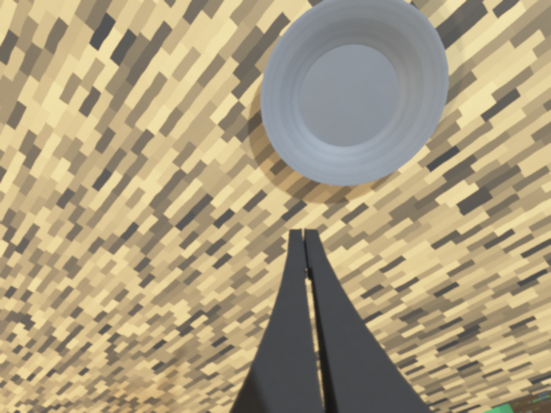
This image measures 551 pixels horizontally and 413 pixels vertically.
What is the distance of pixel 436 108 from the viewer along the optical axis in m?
0.26

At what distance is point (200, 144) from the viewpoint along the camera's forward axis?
31.0 centimetres

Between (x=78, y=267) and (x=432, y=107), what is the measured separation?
46.7cm

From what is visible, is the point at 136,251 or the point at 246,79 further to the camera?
the point at 136,251

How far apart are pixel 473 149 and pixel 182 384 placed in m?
0.57

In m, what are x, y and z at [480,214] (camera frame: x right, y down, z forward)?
(0.228, 0.009, 0.328)

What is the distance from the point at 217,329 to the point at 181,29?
0.39 meters

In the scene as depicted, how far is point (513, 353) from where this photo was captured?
434mm

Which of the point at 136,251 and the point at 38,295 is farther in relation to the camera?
the point at 38,295

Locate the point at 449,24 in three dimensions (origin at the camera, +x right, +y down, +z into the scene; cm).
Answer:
(14.4, -15.1, 24.5)

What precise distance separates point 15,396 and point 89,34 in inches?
28.30

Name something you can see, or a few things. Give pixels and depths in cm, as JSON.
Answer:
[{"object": "plate", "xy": [354, 89], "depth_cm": 27.0}]

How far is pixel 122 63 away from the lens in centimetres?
27.6

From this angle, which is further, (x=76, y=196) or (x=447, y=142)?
(x=76, y=196)

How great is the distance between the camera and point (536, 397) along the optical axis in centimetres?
160.2

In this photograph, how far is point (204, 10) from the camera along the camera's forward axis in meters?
0.25

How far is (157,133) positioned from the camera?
0.31m

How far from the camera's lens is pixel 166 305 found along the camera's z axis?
0.43 meters
